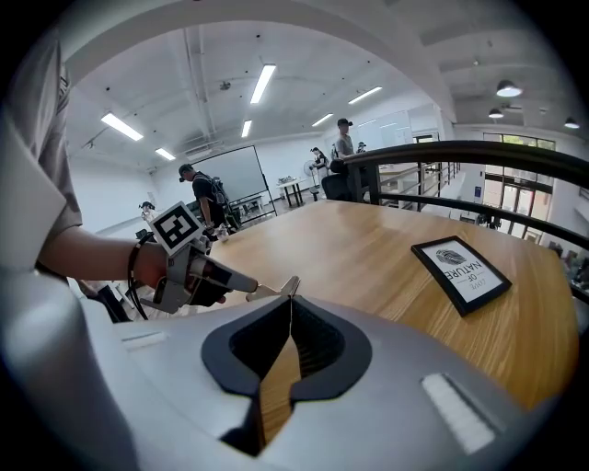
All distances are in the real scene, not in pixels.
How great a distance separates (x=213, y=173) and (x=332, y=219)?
8.255 ft

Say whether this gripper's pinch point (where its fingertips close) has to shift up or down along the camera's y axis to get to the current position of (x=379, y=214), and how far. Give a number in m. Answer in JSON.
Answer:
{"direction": "up", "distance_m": 0.123}

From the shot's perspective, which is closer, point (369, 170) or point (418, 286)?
point (418, 286)

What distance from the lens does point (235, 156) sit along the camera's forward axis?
2.292m

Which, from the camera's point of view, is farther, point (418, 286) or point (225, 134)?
point (225, 134)

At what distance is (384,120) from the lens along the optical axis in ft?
11.476

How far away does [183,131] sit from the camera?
3110mm

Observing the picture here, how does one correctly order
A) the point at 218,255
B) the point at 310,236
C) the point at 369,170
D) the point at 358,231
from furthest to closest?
the point at 369,170 > the point at 218,255 > the point at 310,236 > the point at 358,231

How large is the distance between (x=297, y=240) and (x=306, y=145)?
21.739 ft

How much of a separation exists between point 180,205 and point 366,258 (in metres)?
0.403

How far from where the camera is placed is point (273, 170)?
5681mm

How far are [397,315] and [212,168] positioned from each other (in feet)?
9.539

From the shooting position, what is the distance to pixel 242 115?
3.829 metres

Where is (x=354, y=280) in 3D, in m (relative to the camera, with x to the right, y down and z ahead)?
(0.133, 0.105, 0.276)

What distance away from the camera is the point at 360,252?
1.156 feet

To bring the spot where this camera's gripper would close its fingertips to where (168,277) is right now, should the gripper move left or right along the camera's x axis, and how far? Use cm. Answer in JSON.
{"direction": "left", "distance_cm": 17.5}

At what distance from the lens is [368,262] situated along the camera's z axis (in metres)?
0.309

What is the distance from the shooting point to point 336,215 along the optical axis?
650 millimetres

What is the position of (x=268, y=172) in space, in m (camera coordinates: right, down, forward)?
(-1.049, -2.526, 5.628)

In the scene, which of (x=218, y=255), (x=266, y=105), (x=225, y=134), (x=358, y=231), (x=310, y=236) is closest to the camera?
(x=358, y=231)

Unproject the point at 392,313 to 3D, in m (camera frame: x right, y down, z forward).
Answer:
(0.165, 0.136, 0.181)

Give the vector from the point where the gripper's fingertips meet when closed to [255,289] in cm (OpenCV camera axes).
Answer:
(-5.9, 4.9, 12.3)

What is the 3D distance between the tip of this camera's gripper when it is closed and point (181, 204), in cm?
20.8

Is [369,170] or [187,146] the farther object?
[187,146]

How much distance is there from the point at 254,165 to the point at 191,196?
12.604ft

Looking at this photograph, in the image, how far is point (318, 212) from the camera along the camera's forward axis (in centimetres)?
77.1

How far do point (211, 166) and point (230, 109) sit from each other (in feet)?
9.287
